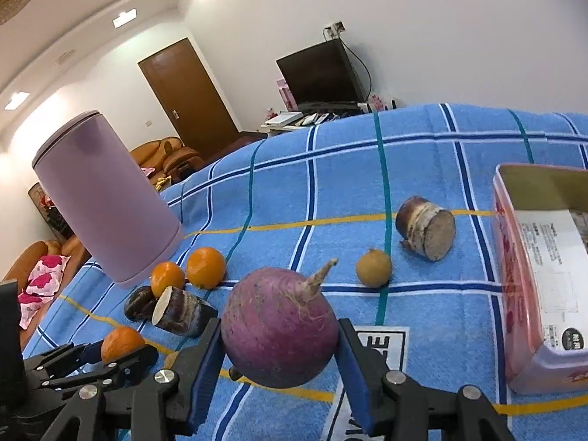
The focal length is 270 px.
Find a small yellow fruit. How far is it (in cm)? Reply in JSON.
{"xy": [375, 267], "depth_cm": 16.9}
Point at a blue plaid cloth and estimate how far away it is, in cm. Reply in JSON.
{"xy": [317, 194], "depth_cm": 26.8}
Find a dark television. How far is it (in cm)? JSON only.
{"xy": [319, 74], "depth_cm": 149.4}
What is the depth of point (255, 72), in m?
2.444
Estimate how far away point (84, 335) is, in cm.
28.7
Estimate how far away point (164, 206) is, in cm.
34.8
